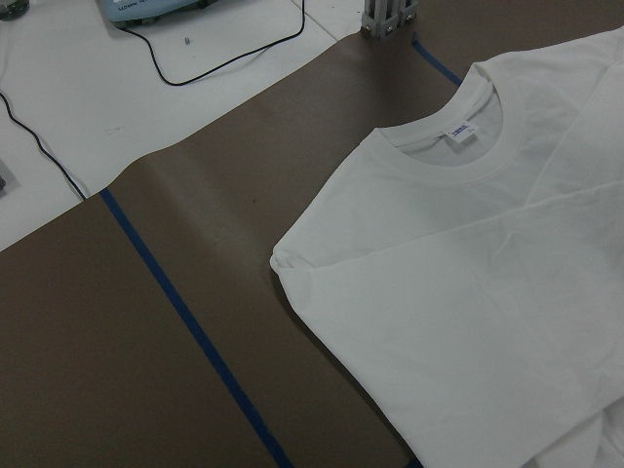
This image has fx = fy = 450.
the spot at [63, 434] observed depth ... 0.386 m
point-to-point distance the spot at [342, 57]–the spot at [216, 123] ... 0.175 m
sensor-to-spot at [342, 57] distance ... 0.554 m
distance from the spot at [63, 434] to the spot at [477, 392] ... 0.353 m
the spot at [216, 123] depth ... 0.520 m
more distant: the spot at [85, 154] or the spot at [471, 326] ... The spot at [85, 154]
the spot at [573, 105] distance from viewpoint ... 0.507 m
